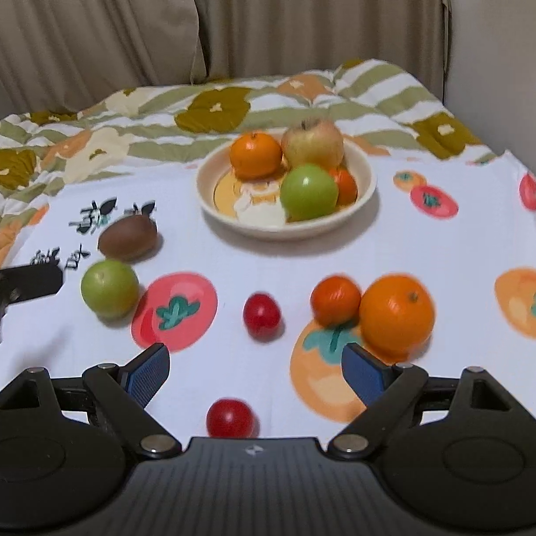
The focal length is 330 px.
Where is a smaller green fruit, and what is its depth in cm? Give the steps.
Pixel: (308, 189)
Edge pixels: (280, 197), (337, 186)
Span in the image = sqrt((337 - 280)**2 + (197 - 186)**2) = 58 px
Real span ~ 5.5 cm
Depth = focal length * real span / span in the image = 330 * 5.5 / 58 = 31.3 cm
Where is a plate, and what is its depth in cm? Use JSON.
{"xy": [220, 191], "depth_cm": 36.9}
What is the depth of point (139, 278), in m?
0.31
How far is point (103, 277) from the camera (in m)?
0.25
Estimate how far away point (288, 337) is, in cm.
24.7
